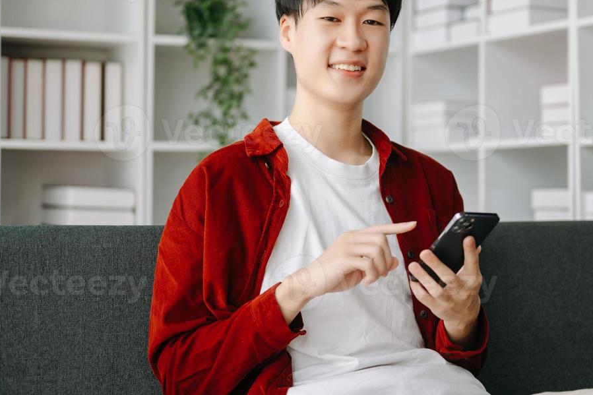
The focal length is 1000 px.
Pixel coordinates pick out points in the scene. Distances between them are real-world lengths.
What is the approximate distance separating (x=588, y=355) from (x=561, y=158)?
1725 mm

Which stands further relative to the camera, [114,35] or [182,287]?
[114,35]

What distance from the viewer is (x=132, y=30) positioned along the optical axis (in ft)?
11.8

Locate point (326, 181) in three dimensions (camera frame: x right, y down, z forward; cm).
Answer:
(5, -3, 168)

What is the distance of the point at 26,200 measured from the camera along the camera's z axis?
147 inches

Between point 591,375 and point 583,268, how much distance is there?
0.22 metres

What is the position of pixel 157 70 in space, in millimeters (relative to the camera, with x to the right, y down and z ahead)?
(-547, -501, 3930)

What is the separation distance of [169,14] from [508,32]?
4.45ft

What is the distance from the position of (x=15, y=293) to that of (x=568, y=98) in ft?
6.81

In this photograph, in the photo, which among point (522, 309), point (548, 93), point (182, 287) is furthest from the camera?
point (548, 93)

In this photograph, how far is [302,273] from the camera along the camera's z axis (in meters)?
1.42

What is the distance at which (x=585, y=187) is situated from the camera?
10.3ft

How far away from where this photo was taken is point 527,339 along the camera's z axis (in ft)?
6.54

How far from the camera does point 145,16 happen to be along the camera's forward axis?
357 cm

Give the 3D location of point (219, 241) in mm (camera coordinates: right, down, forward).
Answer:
(-119, 67, 1551)

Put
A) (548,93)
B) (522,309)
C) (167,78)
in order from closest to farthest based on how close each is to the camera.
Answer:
1. (522,309)
2. (548,93)
3. (167,78)

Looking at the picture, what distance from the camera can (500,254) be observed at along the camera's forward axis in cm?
201

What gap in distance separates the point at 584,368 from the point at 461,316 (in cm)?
57

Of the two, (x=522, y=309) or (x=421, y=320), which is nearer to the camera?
(x=421, y=320)

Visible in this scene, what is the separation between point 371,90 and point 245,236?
1.13ft

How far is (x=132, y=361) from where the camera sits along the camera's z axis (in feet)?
5.65

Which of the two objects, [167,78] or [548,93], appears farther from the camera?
[167,78]

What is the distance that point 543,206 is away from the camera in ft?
11.0
